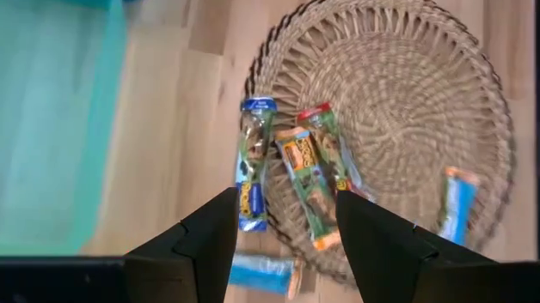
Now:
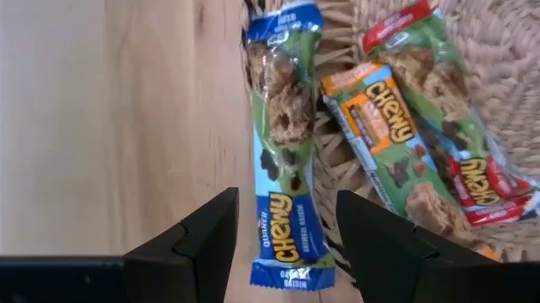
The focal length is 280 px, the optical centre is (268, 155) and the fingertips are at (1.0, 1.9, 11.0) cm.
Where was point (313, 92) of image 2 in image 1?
[269, 138]
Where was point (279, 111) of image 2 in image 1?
[252, 144]
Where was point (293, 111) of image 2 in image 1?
[258, 146]
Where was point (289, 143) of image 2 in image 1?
[253, 159]
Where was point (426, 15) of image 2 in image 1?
[328, 109]
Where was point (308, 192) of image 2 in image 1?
[260, 183]
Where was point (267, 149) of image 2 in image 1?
[244, 160]
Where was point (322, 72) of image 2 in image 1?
[277, 128]
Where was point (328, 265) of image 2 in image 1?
[264, 219]
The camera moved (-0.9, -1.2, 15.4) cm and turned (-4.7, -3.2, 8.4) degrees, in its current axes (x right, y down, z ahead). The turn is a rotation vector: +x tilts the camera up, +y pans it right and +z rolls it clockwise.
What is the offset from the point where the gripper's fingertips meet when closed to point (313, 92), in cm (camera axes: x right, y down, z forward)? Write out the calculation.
Same point in image 1: (269, 138)
Lens distortion: small
Corrected for the turn = (269, 138) rotated by (4.7, 3.2, -8.4) degrees = (280, 114)
Parallax in x = 280 - 313 = -33 px
Pixels from centre = 280 - 268 = 12 px
Depth = (focal length * move right - pixels from centre * move ahead) / parallax = (280 * (-0.9) - 12 * 15.4) / (-33) = (-252 - 184.8) / (-33) = -436.8 / (-33) = 13.2 cm
Right of the camera = (x - centre x) * depth / focal length = (313 - 268) * 13.2 / 280 = 2.1 cm
Down from the camera = (y - centre y) * depth / focal length = (92 - 155) * 13.2 / 280 = -3.0 cm
From the fingertips = (right, down, depth) - fingertips = (2.1, -3.0, 13.2) - (1.0, 1.9, 11.0) = (1.1, -4.9, 2.2) cm
Between the fingers? no
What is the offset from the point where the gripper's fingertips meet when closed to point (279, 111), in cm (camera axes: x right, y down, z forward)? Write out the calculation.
Same point in image 1: (252, 144)
Lens distortion: small
Corrected for the turn = (252, 144) rotated by (4.7, 3.2, -8.4) degrees = (264, 122)
Parallax in x = 264 - 279 = -15 px
Pixels from centre = 264 - 268 = -4 px
Depth = (focal length * move right - pixels from centre * move ahead) / parallax = (280 * (-0.9) - (-4) * 15.4) / (-15) = (-252 - (-61.6)) / (-15) = -190.4 / (-15) = 12.7 cm
Right of the camera = (x - centre x) * depth / focal length = (279 - 268) * 12.7 / 280 = 0.5 cm
Down from the camera = (y - centre y) * depth / focal length = (111 - 155) * 12.7 / 280 = -2.0 cm
From the fingertips = (right, down, depth) - fingertips = (0.5, -2.0, 12.7) - (1.0, 1.9, 11.0) = (-0.5, -3.9, 1.7) cm
Between the fingers? no
